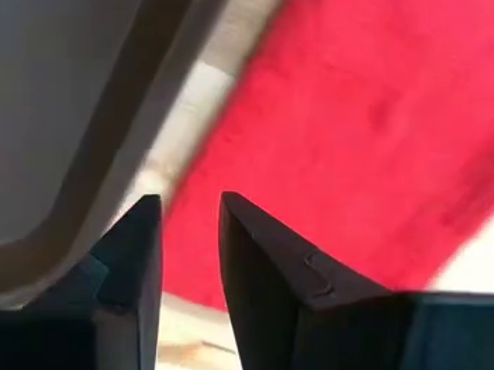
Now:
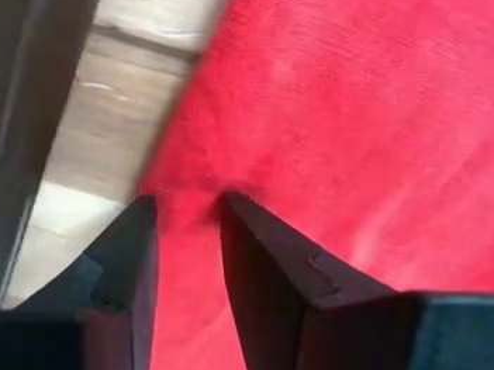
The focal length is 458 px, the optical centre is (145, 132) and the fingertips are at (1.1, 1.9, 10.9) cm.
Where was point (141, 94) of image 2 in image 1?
out of view
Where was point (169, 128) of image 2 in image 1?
[279, 19]
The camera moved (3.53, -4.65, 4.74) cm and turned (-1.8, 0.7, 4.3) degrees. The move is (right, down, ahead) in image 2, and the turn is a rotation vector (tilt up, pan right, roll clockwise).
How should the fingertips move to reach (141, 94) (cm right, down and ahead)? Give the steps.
Same point in image 1: out of view, so can't triangulate
Estimated depth ≈ 10.0 cm
Right of the camera = (x - centre x) × depth / focal length = (141 - 145) × 10.0 / 458 = -0.1 cm
Down from the camera = (y - centre y) × depth / focal length = (94 - 132) × 10.0 / 458 = -0.8 cm
From the fingertips = (right, down, depth) - fingertips = (-0.1, -0.8, 10.0) - (1.1, 1.9, 10.9) = (-1.2, -2.7, -0.9) cm
If I closed now, would that point be between the fingertips? no
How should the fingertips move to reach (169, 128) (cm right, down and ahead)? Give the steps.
Same point in image 1: (279, 19)
Lens distortion: small
With the camera's turn undone = (279, 19) rotated by (1.8, -0.7, -4.3) degrees = (265, -6)
Shift in y = -6 - 128 = -134 px
Pixels from centre = -6 - 132 = -138 px
Depth = (focal length × move down - pixels from centre × move ahead) / shift = (458 × (-4.65) - (-138) × 4.74) / (-134) = (-2129.7 - (-654.12)) / (-134) = -1475.58 / (-134) = 11.0 cm
Right of the camera = (x - centre x) × depth / focal length = (169 - 145) × 11.0 / 458 = 0.6 cm
Down from the camera = (y - centre y) × depth / focal length = (128 - 132) × 11.0 / 458 = -0.1 cm
From the fingertips = (right, down, depth) - fingertips = (0.6, -0.1, 11.0) - (1.1, 1.9, 10.9) = (-0.5, -2.0, 0.1) cm
If I closed now, would that point be between the fingertips? maybe
